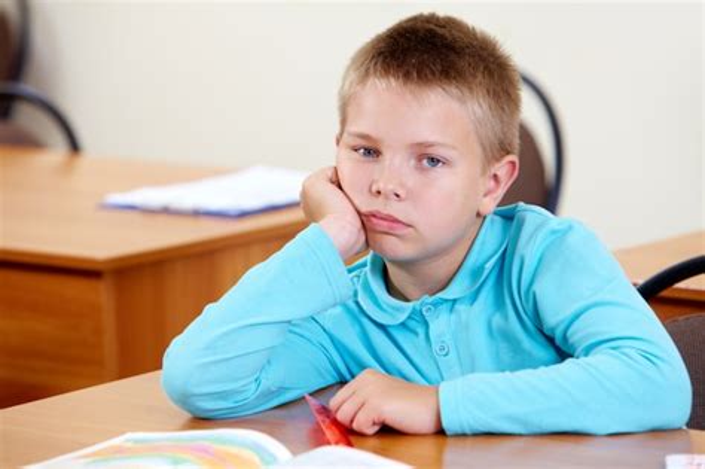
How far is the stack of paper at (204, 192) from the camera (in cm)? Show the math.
Edge pixels: (113, 208), (306, 173)
Physical span across the view ~ 27.3 cm
Apparent span = sqrt((306 - 113)**2 + (208 - 173)**2) = 196 px
Focal length ~ 2060 px
Distance = focal length * physical span / apparent span = 2060 * 27.3 / 196 = 286.9 cm
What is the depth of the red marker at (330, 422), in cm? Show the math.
Edge pixels: (305, 396), (352, 446)
Physical span across the view ~ 5.2 cm
Apparent span = sqrt((352 - 305)**2 + (446 - 396)**2) = 69 px
Distance = focal length * physical span / apparent span = 2060 * 5.2 / 69 = 155.2 cm
